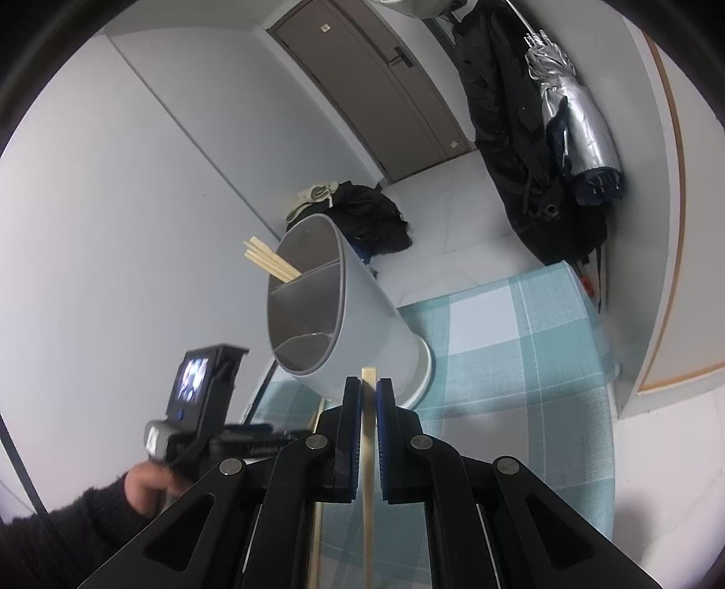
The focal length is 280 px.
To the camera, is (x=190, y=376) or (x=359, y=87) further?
(x=359, y=87)

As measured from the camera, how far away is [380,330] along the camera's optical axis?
0.715ft

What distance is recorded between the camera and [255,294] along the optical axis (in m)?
1.23

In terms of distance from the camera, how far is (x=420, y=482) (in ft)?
0.21

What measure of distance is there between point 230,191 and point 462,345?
1370 mm

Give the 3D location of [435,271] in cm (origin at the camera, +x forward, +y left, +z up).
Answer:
(113.0, -27.0, 17.5)

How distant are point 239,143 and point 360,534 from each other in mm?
1726

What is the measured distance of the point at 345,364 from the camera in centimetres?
20.4

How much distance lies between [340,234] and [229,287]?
1.10 metres

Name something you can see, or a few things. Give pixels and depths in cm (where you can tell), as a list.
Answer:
- umbrella (571, 118): 18.6 cm
- grey divided utensil holder (335, 317)
- single wooden chopstick (368, 453): 11.5 cm

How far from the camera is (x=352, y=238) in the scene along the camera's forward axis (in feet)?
4.33

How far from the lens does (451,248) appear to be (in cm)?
117.9

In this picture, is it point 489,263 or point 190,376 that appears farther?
point 489,263

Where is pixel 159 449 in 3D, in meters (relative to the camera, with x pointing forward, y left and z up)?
(0.151, 0.163, -0.105)

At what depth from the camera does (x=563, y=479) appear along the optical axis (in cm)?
12.9

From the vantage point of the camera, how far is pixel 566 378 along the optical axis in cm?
17.8

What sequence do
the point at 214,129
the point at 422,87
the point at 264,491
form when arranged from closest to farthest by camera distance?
the point at 264,491
the point at 214,129
the point at 422,87

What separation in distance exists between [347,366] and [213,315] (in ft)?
3.47
